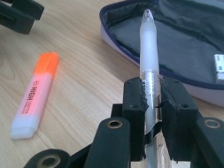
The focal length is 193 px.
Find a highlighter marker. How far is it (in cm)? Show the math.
Pixel: (33, 95)
Opposite edges: (26, 92), (45, 100)
Size in the image = √((45 − 26)² + (100 − 92)²) = 21 px
Real size ≈ 2.4 cm
Depth = focal length × real size / size in the image = 193 × 2.4 / 21 = 22.1 cm
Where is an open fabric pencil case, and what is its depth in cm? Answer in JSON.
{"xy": [196, 50], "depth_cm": 26.0}
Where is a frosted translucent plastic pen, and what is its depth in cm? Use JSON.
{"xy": [149, 60], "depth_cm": 10.0}
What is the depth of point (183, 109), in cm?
7.3
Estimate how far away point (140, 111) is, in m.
0.075
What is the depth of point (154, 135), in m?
0.083
